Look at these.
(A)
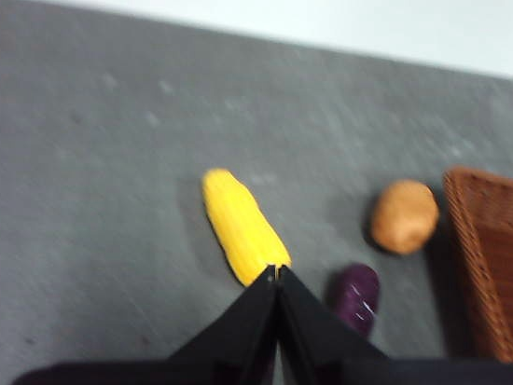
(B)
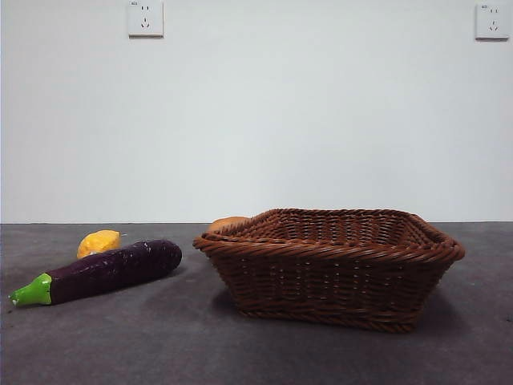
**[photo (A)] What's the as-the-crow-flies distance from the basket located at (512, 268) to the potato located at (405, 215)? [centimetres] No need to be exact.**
From the basket located at (512, 268) to the potato located at (405, 215) it is 16 cm.

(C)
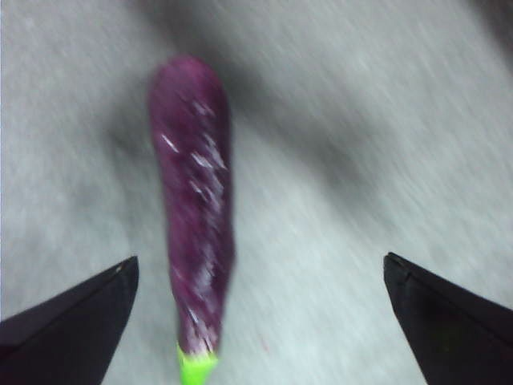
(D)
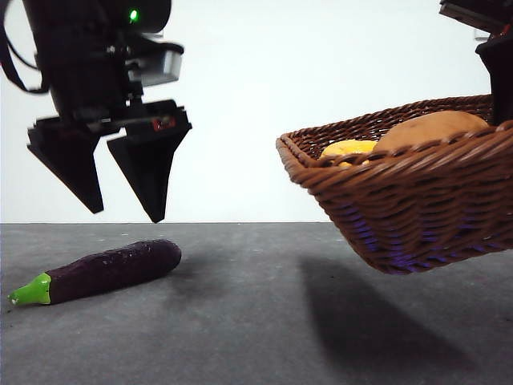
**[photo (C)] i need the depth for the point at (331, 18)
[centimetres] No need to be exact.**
The picture puts the point at (331, 18) at a depth of 21 cm.

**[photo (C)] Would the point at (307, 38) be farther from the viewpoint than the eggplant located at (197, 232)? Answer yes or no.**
Yes

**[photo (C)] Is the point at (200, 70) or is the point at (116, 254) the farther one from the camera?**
As for the point at (200, 70) and the point at (116, 254), the farther away is the point at (116, 254).

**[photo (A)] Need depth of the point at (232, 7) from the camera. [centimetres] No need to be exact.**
The distance between the lens and the point at (232, 7) is 66 cm.

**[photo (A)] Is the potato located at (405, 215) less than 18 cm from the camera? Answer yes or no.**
No

